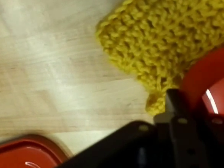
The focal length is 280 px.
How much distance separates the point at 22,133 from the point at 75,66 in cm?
12.0

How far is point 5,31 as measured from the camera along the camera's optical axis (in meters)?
0.270

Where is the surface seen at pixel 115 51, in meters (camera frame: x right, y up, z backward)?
(0.002, 0.021, -0.180)

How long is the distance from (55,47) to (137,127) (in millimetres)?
163

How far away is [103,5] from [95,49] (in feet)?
0.130

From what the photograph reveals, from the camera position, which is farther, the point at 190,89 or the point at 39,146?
the point at 39,146

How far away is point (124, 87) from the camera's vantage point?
0.257 metres

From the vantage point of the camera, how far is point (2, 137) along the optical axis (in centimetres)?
34.5

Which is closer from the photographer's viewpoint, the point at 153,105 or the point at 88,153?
the point at 88,153

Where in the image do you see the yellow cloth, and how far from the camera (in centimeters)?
(218, 8), 15.3 centimeters

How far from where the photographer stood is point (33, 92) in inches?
11.59

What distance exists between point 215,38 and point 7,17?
18.9cm

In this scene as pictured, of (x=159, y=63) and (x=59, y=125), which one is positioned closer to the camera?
(x=159, y=63)

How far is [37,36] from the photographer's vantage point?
0.262 metres

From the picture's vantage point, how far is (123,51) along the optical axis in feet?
0.582

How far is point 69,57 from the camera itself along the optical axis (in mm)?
261

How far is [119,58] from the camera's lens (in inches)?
7.07

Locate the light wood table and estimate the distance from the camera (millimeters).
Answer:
(24,39), 268 millimeters

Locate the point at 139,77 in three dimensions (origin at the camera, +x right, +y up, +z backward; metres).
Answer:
(0.019, 0.004, -0.185)
